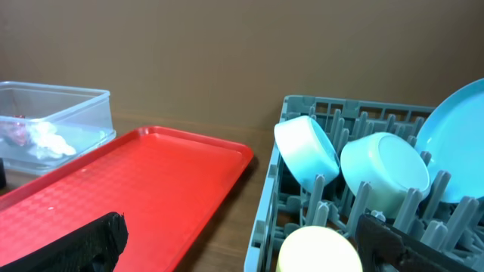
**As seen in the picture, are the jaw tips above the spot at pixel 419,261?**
yes

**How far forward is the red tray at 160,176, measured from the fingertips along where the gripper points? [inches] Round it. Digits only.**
12

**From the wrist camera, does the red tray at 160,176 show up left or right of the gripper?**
left

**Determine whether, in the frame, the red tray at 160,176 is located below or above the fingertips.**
above

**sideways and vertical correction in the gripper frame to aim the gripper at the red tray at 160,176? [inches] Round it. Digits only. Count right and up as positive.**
-6, -7

